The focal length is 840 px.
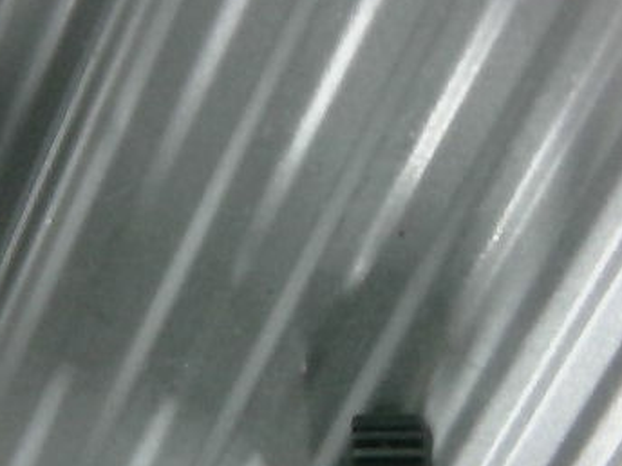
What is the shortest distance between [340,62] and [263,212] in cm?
3.0

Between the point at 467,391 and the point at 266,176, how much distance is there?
5.5cm

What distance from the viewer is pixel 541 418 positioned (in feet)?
0.523

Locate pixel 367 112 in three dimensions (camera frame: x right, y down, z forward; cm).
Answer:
(1.0, -2.1, 14.7)

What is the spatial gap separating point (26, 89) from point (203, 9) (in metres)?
0.034

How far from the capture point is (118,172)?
150 mm

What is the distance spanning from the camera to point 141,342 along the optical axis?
15.7cm

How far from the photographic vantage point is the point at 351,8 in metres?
0.143

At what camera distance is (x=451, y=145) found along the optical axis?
0.148m

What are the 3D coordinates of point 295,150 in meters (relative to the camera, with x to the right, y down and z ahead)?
(-0.003, -0.015, 0.149)

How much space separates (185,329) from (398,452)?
0.045 meters

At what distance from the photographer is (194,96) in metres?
0.147

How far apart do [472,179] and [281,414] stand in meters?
0.057

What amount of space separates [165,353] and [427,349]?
49 millimetres

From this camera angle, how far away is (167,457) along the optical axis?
0.163 meters

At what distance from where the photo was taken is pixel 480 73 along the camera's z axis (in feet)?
0.477

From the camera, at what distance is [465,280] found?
15.4 centimetres

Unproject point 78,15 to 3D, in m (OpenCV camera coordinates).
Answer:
(-0.040, -0.037, 0.144)
